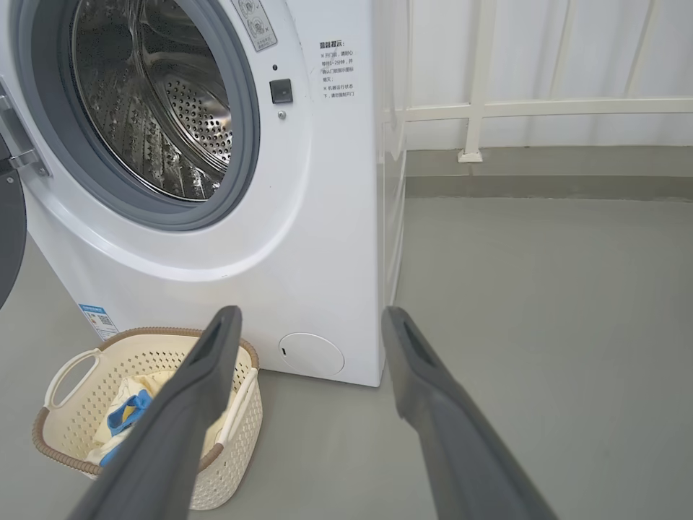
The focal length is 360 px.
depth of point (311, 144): 36 cm
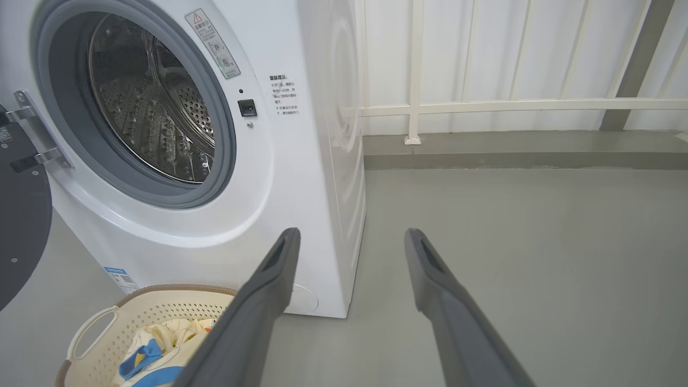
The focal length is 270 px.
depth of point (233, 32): 29 cm
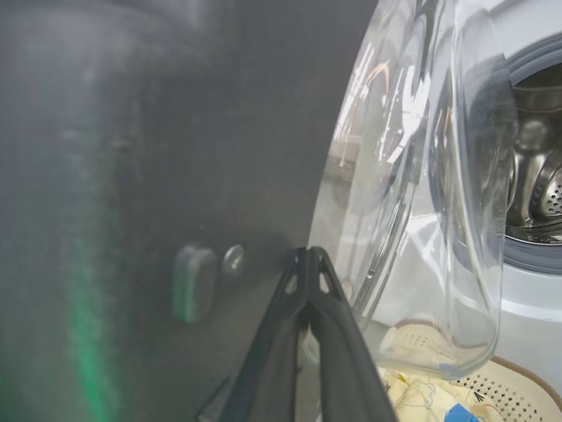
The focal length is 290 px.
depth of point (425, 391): 42 cm
